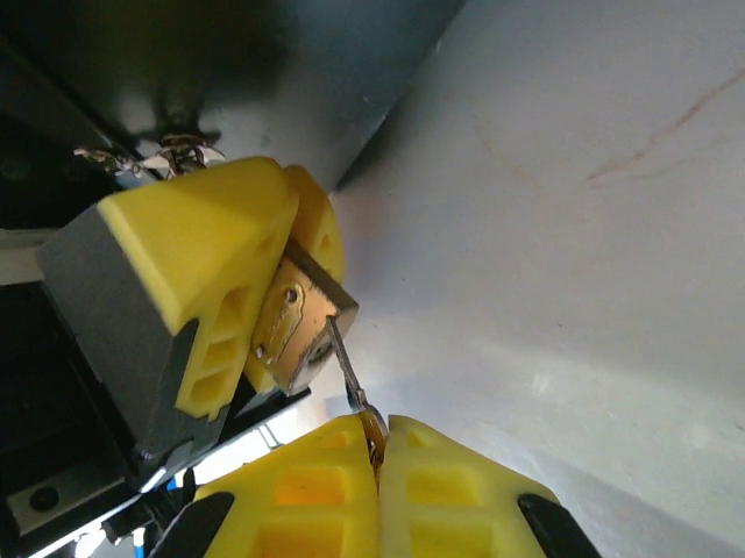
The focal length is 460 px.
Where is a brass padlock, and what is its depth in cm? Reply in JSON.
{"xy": [291, 326], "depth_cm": 10.7}
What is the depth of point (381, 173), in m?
0.198
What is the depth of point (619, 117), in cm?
9.4
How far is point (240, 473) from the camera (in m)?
0.069
